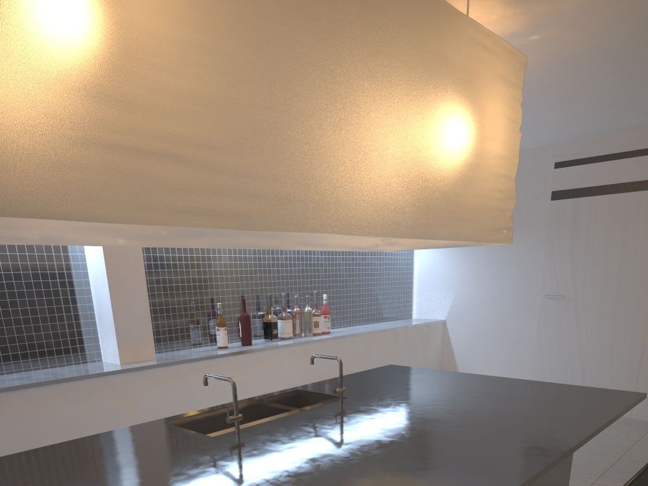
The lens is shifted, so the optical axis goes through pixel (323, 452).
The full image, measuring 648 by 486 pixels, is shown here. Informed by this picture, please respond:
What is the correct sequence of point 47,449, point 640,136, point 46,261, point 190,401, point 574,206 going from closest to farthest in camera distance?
1. point 47,449
2. point 46,261
3. point 190,401
4. point 640,136
5. point 574,206

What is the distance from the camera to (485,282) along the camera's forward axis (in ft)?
9.12

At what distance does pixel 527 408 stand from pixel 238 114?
2.88ft

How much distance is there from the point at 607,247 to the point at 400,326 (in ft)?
3.24

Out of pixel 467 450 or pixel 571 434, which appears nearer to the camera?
pixel 467 450

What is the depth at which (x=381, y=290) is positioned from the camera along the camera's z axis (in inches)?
112

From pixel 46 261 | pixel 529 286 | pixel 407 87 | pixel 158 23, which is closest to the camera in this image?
pixel 158 23

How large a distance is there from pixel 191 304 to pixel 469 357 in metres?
1.64

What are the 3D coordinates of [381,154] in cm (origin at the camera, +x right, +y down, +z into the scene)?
(10, -53, 93)

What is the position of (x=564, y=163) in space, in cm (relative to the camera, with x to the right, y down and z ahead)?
(110, -132, 238)

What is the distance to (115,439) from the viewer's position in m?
1.09

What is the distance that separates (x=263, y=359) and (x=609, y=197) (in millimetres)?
1701

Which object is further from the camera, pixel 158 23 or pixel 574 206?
pixel 574 206

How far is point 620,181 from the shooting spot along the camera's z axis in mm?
2260

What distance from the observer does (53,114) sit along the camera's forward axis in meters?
0.54

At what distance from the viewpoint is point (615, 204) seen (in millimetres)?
2295

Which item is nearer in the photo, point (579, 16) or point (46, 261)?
point (579, 16)

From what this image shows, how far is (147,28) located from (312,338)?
1.70m

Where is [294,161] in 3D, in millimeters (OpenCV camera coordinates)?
(-44, -440, 786)

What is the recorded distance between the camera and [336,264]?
2.55 meters

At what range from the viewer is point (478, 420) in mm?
1153

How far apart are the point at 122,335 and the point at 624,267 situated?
7.05 feet

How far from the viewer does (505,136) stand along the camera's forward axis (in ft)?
4.07
